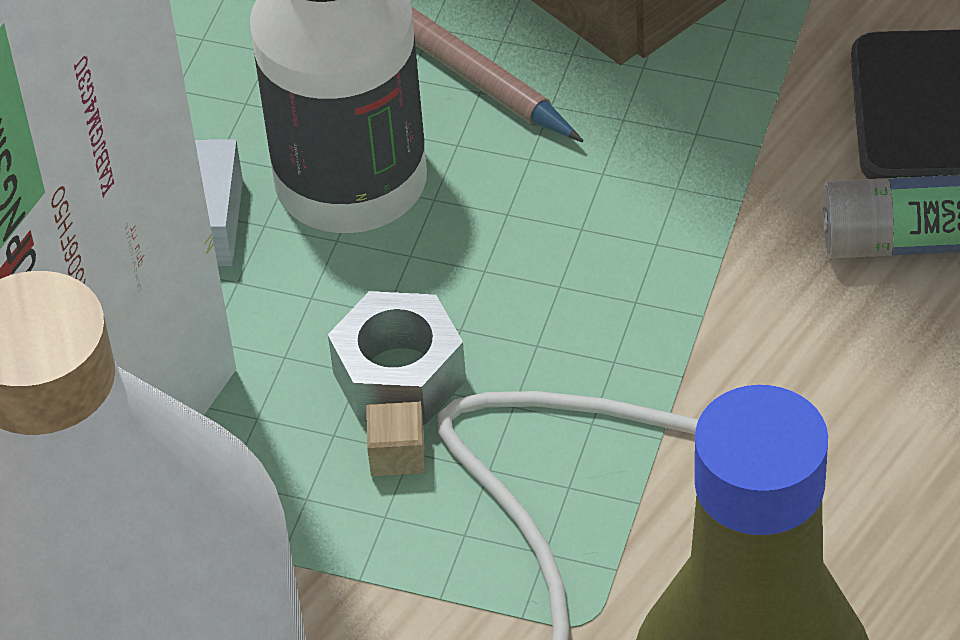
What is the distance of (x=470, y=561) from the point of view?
932 millimetres

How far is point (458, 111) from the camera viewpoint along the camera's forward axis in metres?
1.06

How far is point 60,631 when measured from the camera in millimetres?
620

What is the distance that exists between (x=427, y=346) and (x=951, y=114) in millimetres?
205

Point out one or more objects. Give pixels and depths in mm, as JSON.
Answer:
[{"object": "battery", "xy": [892, 216], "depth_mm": 985}, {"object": "pen", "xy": [488, 76], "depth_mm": 1053}]

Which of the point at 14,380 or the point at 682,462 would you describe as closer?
the point at 14,380

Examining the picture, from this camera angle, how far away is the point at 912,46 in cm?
105.5

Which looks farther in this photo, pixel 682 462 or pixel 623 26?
pixel 623 26

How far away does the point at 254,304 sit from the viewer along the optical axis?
3.294 ft

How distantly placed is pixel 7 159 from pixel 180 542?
20.6cm

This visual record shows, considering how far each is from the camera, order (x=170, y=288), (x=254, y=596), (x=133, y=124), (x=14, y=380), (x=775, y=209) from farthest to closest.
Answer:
(x=775, y=209)
(x=170, y=288)
(x=133, y=124)
(x=254, y=596)
(x=14, y=380)

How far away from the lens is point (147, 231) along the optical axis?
0.89m

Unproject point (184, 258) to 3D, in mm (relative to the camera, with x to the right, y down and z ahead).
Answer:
(-92, -19, 921)

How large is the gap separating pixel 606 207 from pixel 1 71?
0.976 ft

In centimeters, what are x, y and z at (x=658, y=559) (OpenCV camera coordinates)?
(5.6, 7.5, 93.0)

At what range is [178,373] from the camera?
94.5 cm

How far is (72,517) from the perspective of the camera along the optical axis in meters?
0.61

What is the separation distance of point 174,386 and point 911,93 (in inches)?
11.20
